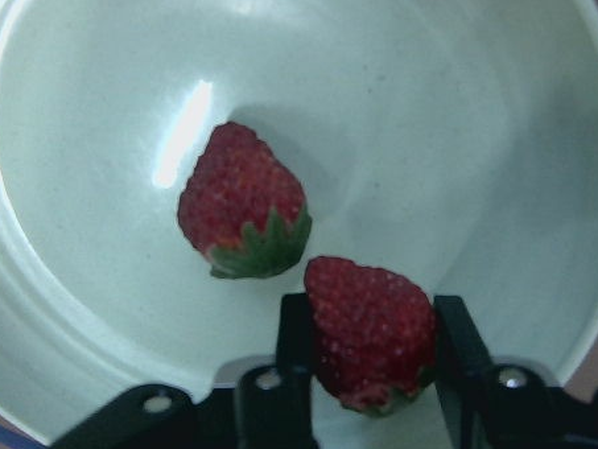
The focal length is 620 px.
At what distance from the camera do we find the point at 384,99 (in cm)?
14.9

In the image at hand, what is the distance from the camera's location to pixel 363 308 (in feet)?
0.460

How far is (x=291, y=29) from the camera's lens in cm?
14.6

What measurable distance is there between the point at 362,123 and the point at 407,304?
4.6cm

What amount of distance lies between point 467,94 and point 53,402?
0.155 meters

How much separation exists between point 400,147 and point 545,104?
36 mm

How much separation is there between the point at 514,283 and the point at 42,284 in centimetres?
13.8

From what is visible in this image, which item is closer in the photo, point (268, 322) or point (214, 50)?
point (214, 50)

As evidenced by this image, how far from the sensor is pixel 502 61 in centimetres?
13.3

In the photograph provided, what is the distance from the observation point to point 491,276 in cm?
16.0

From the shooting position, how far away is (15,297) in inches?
7.66

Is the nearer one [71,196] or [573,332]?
[573,332]

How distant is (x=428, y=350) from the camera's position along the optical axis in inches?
5.47

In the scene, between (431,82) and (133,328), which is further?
(133,328)

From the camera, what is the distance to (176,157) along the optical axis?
168mm

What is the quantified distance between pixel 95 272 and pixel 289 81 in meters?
0.086

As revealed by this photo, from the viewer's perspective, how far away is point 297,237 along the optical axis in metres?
0.148

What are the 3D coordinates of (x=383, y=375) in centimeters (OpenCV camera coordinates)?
(1.9, 3.3, 13.7)

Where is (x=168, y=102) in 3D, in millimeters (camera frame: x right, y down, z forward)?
(-34, -32, 161)

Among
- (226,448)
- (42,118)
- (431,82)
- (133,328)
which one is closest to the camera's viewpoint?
(226,448)

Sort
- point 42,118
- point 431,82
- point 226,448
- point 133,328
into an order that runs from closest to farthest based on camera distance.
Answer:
1. point 226,448
2. point 431,82
3. point 42,118
4. point 133,328

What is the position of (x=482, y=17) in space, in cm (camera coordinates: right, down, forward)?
(4.0, -4.5, 12.9)

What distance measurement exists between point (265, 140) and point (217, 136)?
14mm
